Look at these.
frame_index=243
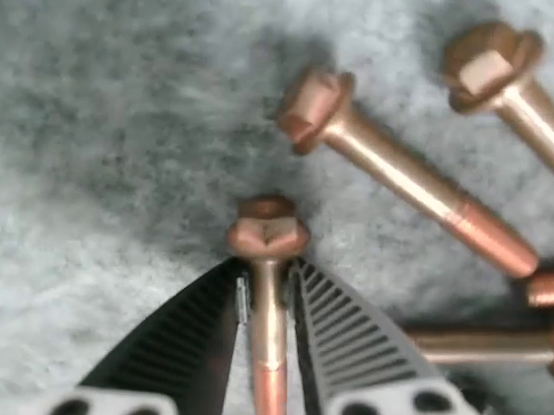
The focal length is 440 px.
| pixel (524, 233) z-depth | 0.115 m |
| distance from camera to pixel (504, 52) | 0.087 m |
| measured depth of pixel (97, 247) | 0.117 m |
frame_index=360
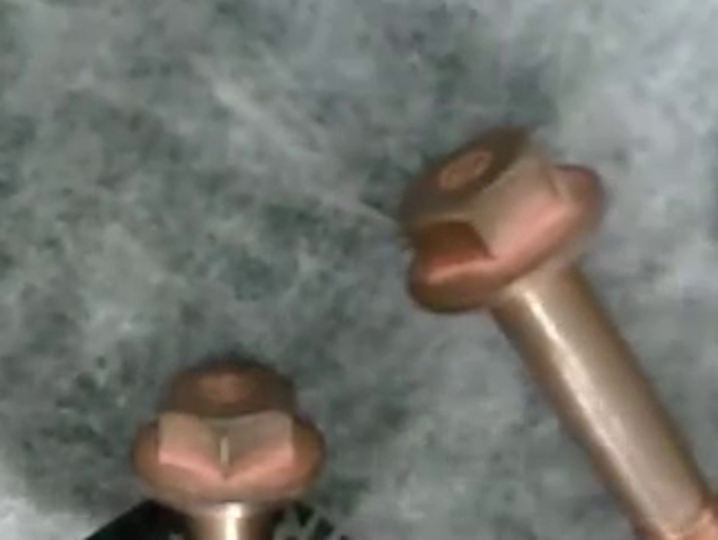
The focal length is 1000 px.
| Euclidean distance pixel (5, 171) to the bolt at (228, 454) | 0.038 m |
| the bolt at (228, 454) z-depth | 0.104 m |
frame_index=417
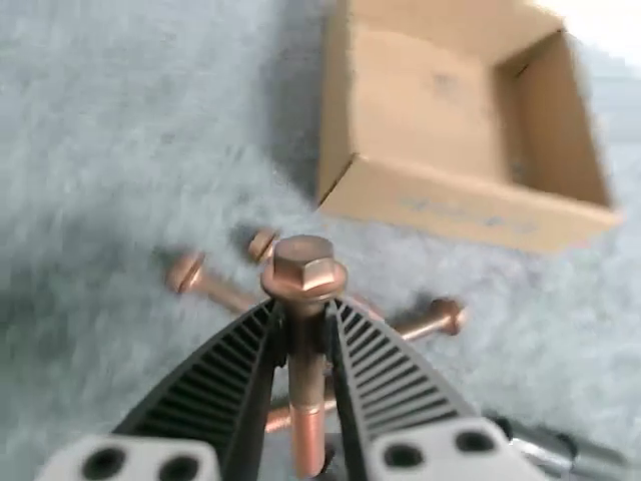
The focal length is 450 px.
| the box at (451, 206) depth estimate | 0.224 m |
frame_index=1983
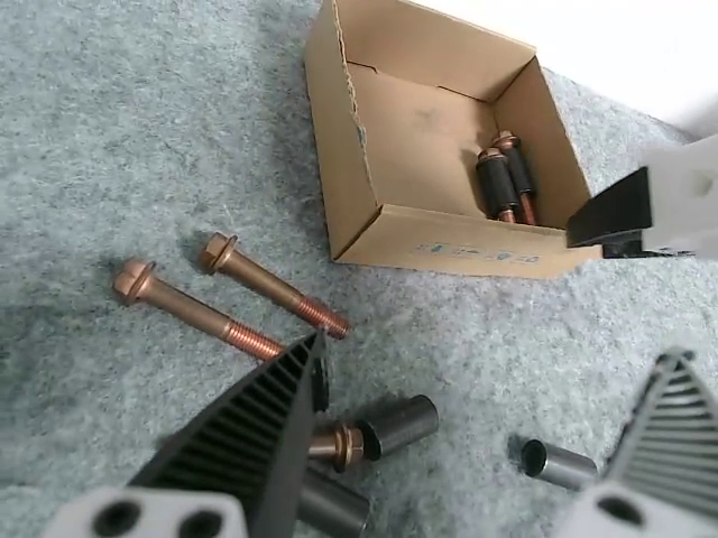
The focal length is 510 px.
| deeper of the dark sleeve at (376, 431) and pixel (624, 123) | pixel (624, 123) |
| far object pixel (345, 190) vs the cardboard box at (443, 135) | the cardboard box at (443, 135) |
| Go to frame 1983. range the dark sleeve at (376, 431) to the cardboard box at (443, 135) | 0.209 m |
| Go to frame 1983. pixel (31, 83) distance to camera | 0.226 m |
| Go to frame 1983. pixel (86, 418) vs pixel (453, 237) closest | pixel (86, 418) |
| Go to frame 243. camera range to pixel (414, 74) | 0.098 m |
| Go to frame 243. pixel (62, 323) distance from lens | 0.127 m |
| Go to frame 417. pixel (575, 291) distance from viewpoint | 0.284 m |
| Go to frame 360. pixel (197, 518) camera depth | 0.109 m |
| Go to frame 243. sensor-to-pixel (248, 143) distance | 0.105 m |
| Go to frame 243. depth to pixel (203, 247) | 0.117 m |
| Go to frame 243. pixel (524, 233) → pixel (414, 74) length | 0.052 m |
